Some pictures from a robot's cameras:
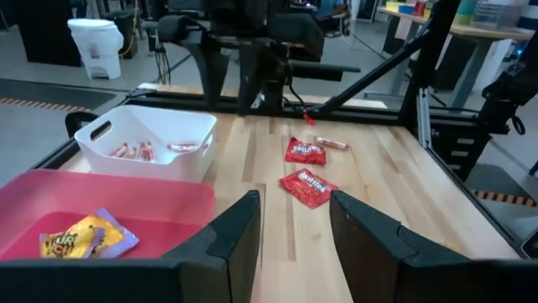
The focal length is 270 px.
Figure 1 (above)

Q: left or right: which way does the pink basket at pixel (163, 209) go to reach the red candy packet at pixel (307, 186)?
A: Right
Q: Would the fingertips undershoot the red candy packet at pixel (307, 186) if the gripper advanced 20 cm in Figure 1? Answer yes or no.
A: Yes
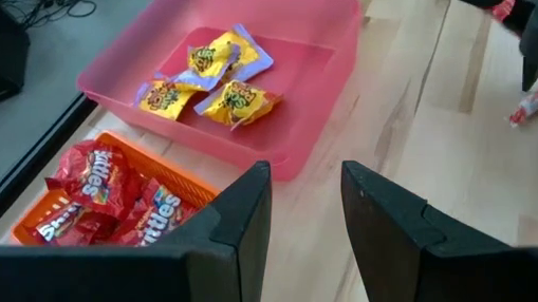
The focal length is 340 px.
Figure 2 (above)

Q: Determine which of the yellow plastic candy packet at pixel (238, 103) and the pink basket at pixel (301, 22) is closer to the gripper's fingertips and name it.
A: The yellow plastic candy packet
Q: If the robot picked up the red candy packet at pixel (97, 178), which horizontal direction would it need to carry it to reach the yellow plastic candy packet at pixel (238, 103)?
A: Right
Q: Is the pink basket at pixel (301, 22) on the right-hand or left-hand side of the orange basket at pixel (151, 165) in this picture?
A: Right
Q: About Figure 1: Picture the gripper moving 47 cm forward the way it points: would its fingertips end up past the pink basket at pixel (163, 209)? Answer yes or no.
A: Yes
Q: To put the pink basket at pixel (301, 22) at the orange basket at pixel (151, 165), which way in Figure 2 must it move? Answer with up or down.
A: Down
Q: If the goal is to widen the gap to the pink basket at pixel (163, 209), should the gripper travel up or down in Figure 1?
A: Up
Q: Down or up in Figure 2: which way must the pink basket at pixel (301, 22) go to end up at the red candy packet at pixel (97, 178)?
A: Down
